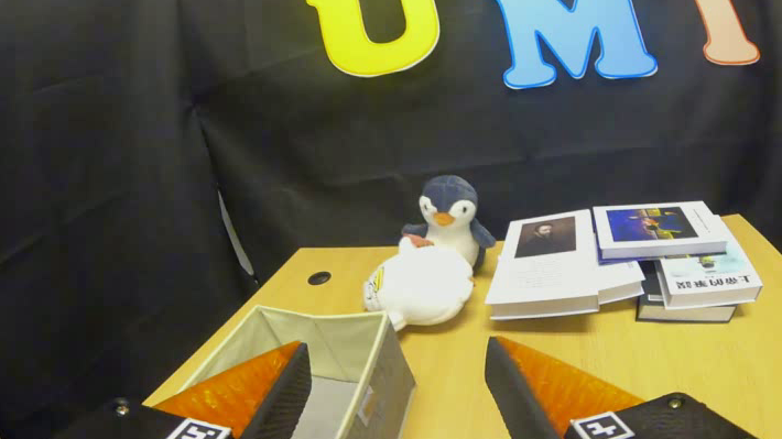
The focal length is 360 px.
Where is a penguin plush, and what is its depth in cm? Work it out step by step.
Pixel: (452, 228)
Endpoints: (419, 199), (494, 237)
Span in the image = √((494 − 419)² + (237 − 199)²) = 84 px
Actual span ≈ 16.0 cm
Distance from the camera = focal length × actual span / span in the image = 360 × 16.0 / 84 = 68.6 cm
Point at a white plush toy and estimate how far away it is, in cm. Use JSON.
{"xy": [416, 286], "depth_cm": 55.1}
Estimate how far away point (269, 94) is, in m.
0.94
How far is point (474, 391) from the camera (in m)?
0.41
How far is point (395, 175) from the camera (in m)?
0.93
